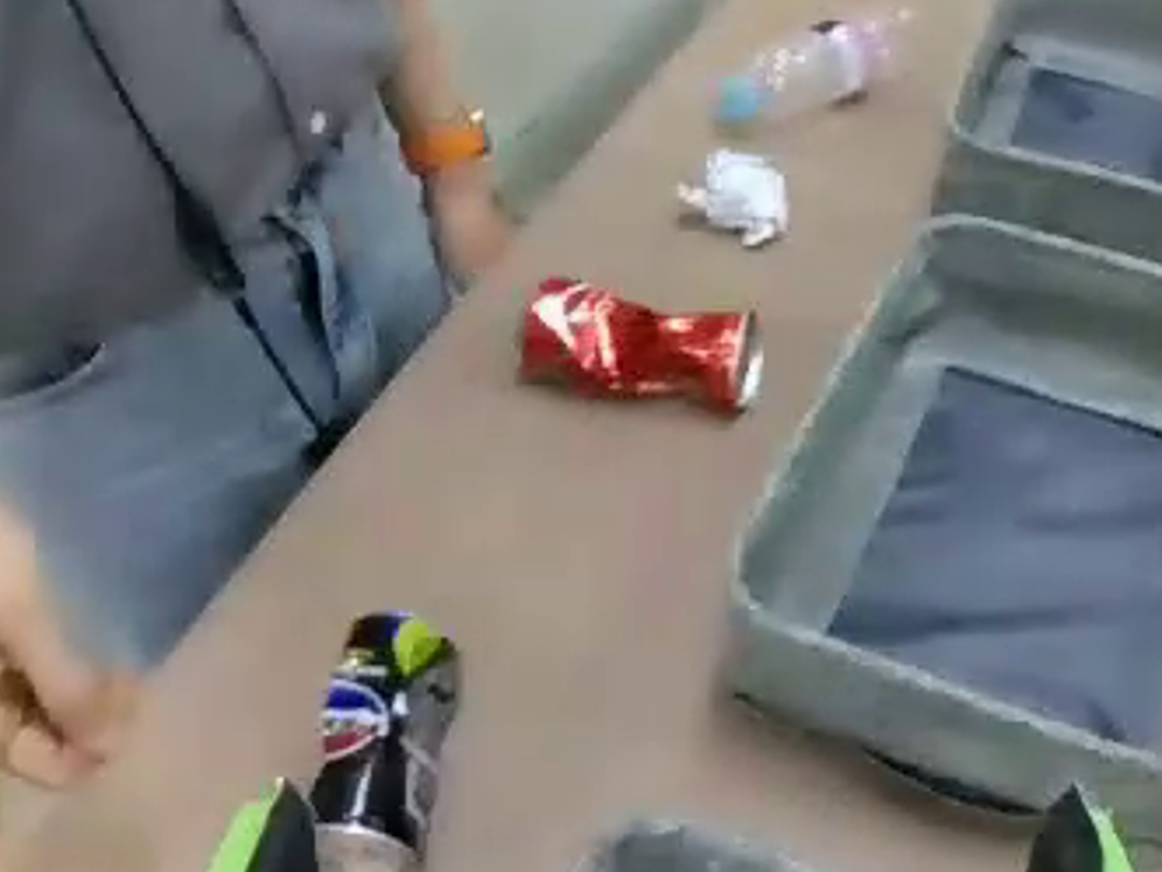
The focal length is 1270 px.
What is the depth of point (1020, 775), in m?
0.476
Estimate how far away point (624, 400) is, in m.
0.691
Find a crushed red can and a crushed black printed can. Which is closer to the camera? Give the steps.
Crushed red can: at (600, 341), depth ≈ 67.0 cm
Crushed black printed can: at (397, 681), depth ≈ 53.2 cm
Compare the depths: 53.2 < 67.0
Answer: crushed black printed can
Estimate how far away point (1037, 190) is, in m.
0.676
